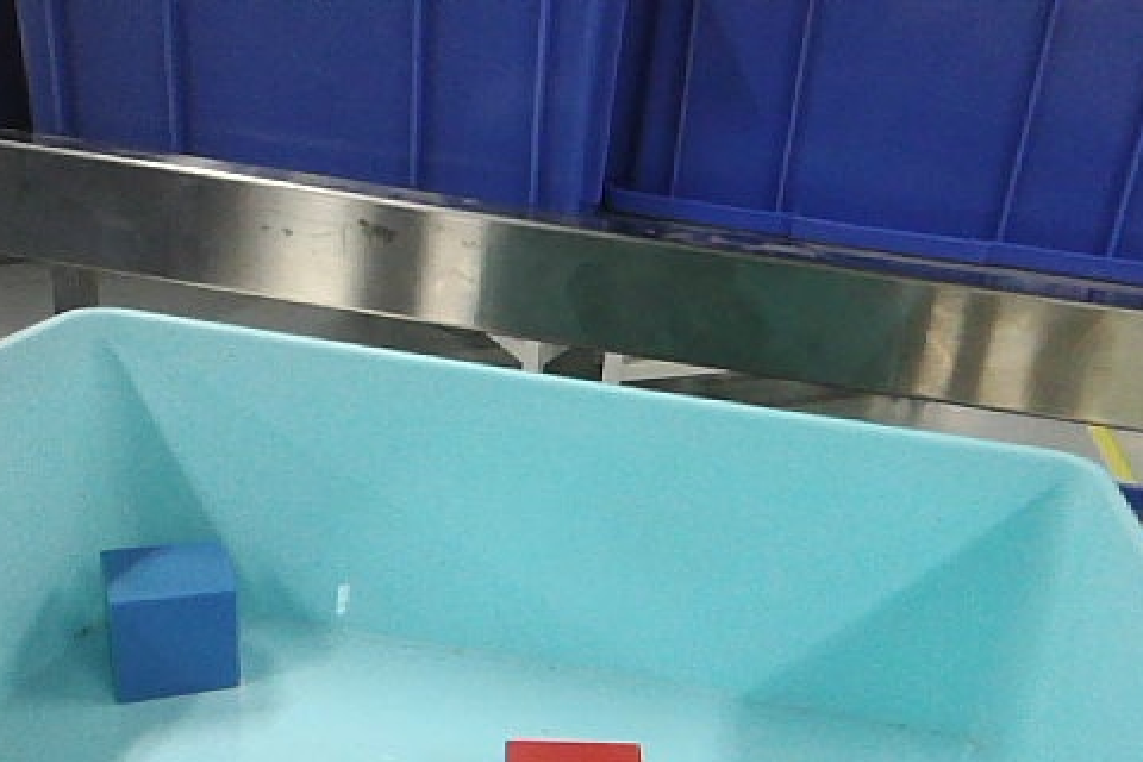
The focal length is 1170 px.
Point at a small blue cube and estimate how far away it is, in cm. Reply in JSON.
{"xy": [172, 617], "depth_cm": 34.2}
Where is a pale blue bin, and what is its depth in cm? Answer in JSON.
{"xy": [934, 625], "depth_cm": 37.2}
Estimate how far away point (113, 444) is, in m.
0.373
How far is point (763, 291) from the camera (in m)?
0.558
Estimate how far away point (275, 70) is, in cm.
62.6
